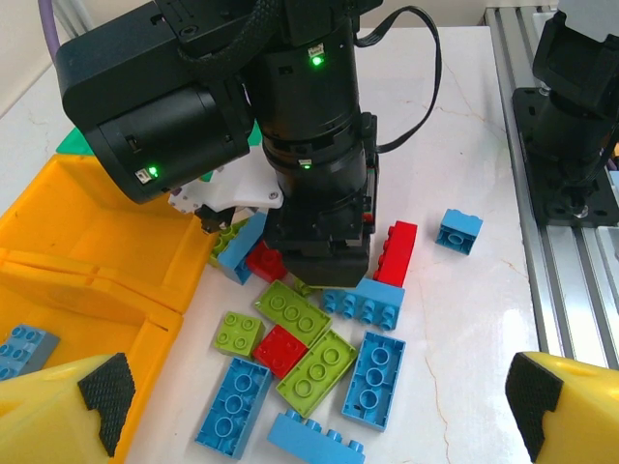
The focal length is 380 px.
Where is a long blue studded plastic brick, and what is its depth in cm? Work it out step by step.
Position in the image: (381, 353)
Opposite edges: (362, 422), (387, 338)
Apparent size = sqrt((387 - 362)^2 + (422 - 338)^2) = 88 px
Actual size: about 6.3 cm
Distance from the camera = focal length * actual size / apparent size = 380 * 6.3 / 88 = 27.2 cm
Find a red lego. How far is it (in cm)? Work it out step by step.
Position in the image: (280, 350)
Opposite edges: (264, 338), (295, 364)
Apparent size = sqrt((295 - 264)^2 + (364 - 338)^2) = 40 px
Actual size: about 3.3 cm
Distance from the camera = focal length * actual size / apparent size = 380 * 3.3 / 40 = 31.4 cm
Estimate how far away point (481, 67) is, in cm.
50.2
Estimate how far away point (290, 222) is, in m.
0.236
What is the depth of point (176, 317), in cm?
31.3
